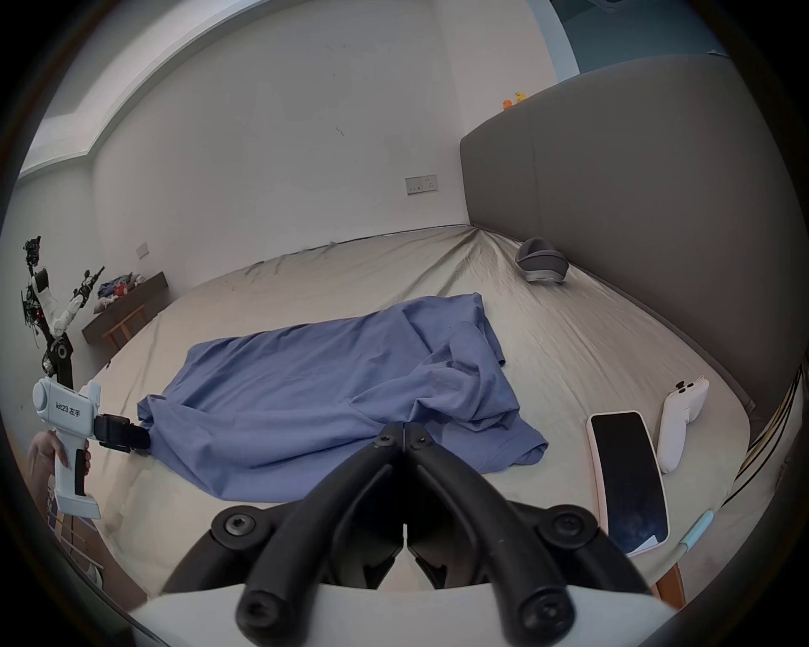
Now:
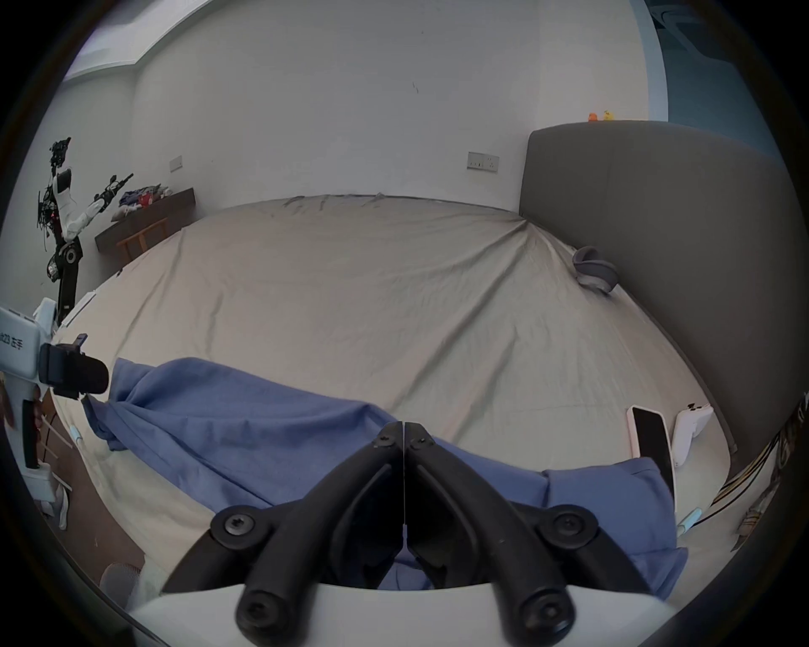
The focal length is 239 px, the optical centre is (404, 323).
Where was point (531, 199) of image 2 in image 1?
[475, 206]
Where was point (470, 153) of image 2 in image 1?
[407, 179]
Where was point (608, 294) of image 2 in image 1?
[562, 282]
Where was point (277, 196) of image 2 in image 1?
[239, 266]
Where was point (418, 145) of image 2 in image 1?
[356, 185]
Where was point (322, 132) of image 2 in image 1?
[265, 196]
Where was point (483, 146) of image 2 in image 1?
[417, 169]
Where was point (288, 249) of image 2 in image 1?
[241, 322]
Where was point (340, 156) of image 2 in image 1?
[287, 214]
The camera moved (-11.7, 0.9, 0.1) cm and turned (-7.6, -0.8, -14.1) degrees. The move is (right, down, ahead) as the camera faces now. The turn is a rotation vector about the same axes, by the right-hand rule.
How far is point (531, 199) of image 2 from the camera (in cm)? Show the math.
Match in image 1: (475, 206)
Lens distortion: too large to triangulate
Depth ≈ 101.6 cm
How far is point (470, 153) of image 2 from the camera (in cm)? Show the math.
Match in image 1: (407, 179)
Lens distortion: too large to triangulate
Depth ≈ 106.5 cm
